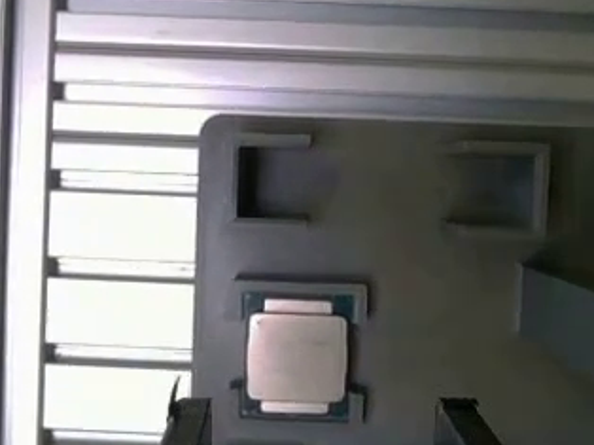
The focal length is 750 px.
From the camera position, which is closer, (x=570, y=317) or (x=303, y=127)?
(x=570, y=317)

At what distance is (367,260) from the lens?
1.086ft

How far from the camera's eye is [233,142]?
0.291 meters

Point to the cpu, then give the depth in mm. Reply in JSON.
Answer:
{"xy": [294, 360], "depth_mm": 319}

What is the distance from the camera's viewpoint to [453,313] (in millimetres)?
334

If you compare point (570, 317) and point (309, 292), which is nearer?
point (570, 317)

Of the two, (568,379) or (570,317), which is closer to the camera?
(570,317)

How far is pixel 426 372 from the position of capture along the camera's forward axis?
0.336 metres

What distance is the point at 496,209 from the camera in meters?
0.330

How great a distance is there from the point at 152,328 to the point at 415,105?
155mm

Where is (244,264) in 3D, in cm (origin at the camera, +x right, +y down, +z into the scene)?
(-2.3, 1.8, 32.9)

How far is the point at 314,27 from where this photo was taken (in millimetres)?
331

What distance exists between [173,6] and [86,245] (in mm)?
114

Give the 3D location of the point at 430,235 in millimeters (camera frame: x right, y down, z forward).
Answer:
(58, 6, 331)

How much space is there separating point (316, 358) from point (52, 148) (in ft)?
0.494

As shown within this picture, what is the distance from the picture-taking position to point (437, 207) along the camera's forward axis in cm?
33.0

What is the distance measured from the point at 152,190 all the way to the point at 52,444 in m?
0.126

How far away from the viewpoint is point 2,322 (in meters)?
0.339
